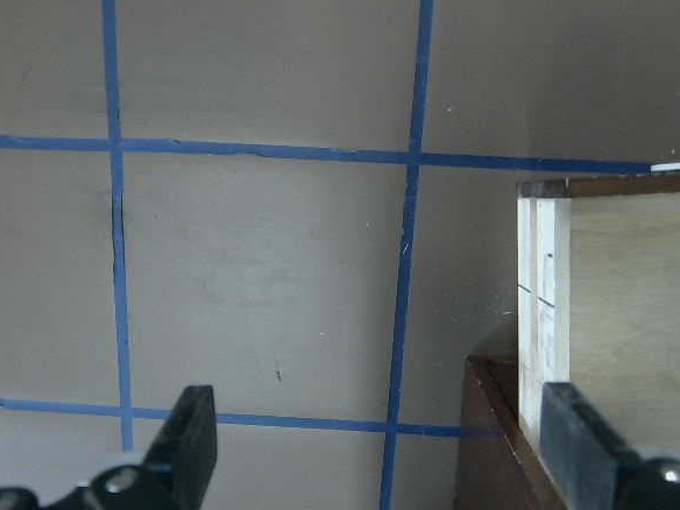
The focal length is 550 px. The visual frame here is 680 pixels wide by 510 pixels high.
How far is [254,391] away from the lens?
47.7 centimetres

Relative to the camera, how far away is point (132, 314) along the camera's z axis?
0.465 m

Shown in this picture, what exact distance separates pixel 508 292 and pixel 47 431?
428 millimetres

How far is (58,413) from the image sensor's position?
0.488 m

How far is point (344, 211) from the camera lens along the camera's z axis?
1.446ft

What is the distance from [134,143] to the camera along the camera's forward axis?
1.423 feet

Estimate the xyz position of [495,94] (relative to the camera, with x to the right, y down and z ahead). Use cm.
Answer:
(11.9, -12.3, 41.8)

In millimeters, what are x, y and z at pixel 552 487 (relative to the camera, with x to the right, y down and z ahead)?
(115, 126, 294)

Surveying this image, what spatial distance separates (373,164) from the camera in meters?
0.432

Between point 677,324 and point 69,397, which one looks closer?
point 677,324

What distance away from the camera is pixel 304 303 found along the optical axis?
0.458 m

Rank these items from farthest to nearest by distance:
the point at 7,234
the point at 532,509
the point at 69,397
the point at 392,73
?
1. the point at 69,397
2. the point at 7,234
3. the point at 392,73
4. the point at 532,509

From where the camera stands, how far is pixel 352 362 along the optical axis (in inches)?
18.45

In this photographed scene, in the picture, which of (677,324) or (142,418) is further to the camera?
(142,418)

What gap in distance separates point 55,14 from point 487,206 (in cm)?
36.6

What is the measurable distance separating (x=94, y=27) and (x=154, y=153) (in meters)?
0.103

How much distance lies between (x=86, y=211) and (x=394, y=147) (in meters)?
0.256

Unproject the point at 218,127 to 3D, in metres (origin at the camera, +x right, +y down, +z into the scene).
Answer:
(-0.096, -0.101, 0.429)

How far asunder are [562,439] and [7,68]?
1.545 ft

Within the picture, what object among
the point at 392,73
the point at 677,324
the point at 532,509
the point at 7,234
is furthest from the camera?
the point at 7,234

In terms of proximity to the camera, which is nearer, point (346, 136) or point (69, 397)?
point (346, 136)

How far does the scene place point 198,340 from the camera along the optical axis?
0.469 m

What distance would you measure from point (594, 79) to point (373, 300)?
24.2cm
